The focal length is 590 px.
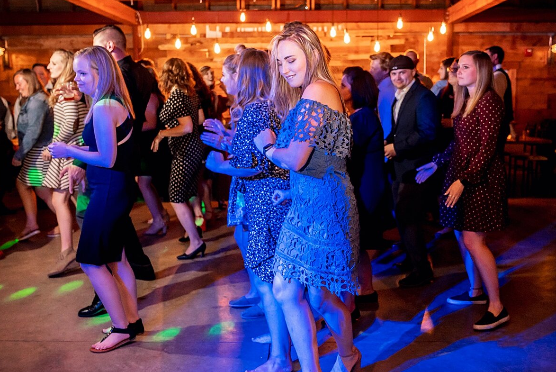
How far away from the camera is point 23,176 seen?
5.14 m

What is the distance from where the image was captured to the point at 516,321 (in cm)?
339

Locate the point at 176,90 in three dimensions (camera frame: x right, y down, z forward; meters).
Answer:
(-0.82, -0.78, 4.83)

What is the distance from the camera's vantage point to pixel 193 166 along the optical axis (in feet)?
16.3

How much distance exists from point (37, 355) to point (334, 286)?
1748 mm

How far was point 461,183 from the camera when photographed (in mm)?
3169

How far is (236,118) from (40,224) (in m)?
4.08

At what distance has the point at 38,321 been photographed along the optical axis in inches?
139

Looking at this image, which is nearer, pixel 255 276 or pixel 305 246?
pixel 305 246

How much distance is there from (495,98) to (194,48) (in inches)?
358

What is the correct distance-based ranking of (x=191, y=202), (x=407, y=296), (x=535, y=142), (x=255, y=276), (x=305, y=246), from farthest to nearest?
(x=535, y=142)
(x=191, y=202)
(x=407, y=296)
(x=255, y=276)
(x=305, y=246)

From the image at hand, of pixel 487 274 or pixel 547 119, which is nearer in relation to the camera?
pixel 487 274

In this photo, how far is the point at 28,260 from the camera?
486 centimetres

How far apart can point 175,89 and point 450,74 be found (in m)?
2.41

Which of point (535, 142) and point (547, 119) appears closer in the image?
point (535, 142)

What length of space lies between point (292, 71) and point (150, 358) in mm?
1679

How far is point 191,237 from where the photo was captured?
4.83 metres

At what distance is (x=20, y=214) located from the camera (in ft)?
21.9

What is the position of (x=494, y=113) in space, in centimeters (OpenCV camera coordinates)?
(115, -39, 311)

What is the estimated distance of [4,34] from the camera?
37.3 feet

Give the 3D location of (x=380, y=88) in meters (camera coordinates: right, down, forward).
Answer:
(0.81, -0.77, 4.65)

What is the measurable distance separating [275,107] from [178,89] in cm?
243

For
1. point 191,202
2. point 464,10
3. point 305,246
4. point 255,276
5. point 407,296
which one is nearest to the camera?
point 305,246
